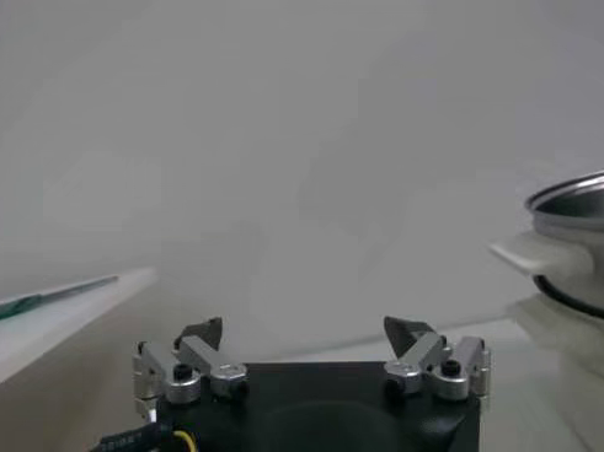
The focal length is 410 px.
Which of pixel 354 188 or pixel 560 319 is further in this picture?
pixel 354 188

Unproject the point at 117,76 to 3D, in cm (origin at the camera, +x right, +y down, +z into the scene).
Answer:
(-28.4, -23.0, 60.8)

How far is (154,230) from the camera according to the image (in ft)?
2.13

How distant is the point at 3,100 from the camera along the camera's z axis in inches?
24.39

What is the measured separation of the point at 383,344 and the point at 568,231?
0.39 meters

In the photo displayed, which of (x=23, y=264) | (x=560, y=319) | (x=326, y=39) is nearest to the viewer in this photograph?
(x=560, y=319)

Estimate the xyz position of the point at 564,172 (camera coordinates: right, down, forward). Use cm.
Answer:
(38.6, -7.9, 61.1)

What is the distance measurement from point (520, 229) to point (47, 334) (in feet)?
2.08

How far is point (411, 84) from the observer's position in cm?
59.8

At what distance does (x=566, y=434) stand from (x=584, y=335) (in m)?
0.15

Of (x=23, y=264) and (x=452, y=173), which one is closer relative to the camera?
(x=452, y=173)

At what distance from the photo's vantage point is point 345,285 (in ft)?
2.14

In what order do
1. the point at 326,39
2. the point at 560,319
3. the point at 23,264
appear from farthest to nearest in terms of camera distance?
1. the point at 23,264
2. the point at 326,39
3. the point at 560,319

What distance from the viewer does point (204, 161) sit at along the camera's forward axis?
0.63 metres

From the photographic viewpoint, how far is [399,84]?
0.60m

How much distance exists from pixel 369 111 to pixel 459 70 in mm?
138

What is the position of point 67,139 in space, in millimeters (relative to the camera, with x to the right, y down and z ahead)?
(-377, -139, 627)

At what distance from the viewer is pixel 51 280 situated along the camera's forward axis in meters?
0.67

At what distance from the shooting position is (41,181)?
0.64m

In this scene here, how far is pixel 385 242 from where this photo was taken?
2.095ft

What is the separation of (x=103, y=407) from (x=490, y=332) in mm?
679

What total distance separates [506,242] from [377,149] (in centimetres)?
29.5
